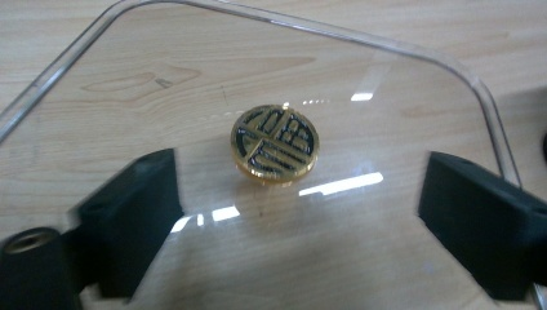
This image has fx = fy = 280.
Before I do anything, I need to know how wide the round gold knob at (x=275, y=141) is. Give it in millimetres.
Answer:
32mm.
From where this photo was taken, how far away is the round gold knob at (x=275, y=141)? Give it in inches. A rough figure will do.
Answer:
4in.
